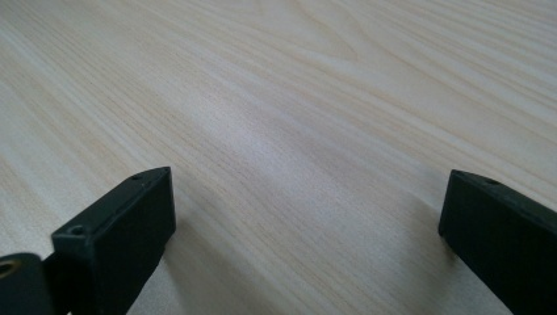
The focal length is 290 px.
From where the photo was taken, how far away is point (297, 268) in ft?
0.308

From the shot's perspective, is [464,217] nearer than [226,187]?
Yes

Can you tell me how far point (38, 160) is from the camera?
11.2cm

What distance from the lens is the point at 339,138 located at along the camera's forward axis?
0.380 ft

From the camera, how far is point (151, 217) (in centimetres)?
7.2

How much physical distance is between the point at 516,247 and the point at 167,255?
0.096 meters

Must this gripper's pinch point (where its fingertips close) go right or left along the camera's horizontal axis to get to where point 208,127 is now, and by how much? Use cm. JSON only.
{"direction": "left", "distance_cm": 3.8}

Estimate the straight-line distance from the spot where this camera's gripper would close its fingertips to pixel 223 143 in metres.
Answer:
0.033

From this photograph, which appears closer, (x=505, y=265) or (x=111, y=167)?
(x=505, y=265)

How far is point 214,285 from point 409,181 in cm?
7.8

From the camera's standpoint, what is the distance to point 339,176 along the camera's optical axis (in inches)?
4.27

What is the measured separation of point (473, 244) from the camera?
0.072 m

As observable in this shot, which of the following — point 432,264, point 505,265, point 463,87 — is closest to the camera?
point 505,265

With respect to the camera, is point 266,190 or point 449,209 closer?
point 449,209

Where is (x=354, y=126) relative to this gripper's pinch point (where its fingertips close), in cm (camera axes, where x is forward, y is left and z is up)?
(0.6, -2.3, 1.9)

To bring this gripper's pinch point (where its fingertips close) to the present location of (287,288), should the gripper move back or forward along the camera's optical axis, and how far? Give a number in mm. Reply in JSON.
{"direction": "back", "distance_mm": 21}

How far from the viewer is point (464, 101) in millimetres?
124

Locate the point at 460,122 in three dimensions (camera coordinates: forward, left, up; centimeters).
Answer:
(11.9, -7.6, 1.4)

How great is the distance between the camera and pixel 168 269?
0.094 metres

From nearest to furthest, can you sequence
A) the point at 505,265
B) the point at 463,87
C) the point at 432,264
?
the point at 505,265 → the point at 432,264 → the point at 463,87

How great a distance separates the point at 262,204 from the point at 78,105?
0.093 meters

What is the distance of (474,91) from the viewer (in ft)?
0.415

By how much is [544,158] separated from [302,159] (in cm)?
9.5

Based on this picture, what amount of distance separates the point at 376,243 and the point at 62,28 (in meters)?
0.182

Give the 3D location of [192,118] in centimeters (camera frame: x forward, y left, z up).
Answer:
(12.1, 3.6, 1.6)

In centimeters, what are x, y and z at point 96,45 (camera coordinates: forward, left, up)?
(14.1, 9.1, 5.6)
